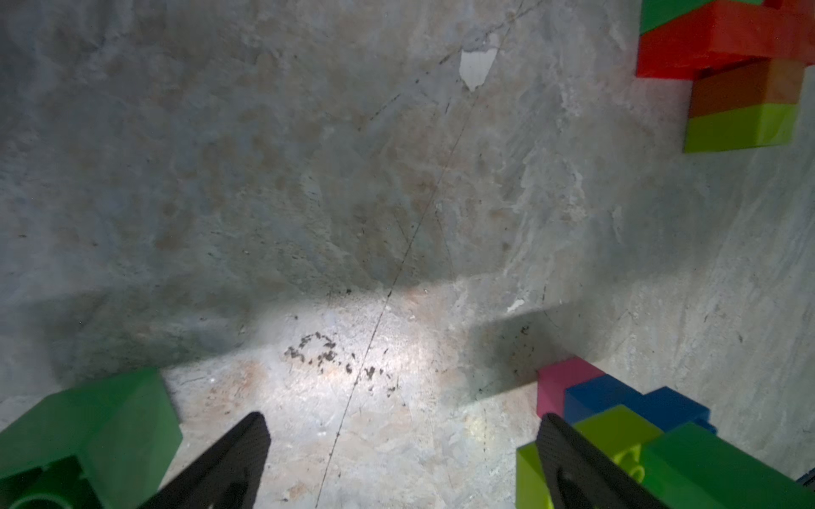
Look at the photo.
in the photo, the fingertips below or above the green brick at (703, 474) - above
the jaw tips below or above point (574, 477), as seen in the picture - above
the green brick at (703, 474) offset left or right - 116 mm to the right
